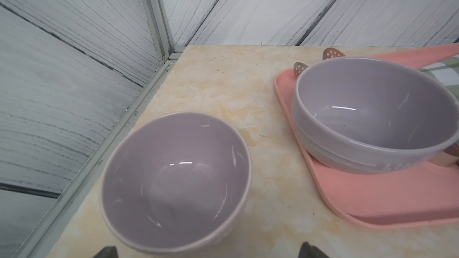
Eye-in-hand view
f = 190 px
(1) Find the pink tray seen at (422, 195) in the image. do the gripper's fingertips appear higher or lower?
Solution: Lower
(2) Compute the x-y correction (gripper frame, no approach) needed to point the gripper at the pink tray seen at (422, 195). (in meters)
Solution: Right 0.184 m, down 0.020 m
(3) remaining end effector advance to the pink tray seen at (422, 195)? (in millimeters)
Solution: About 62 mm
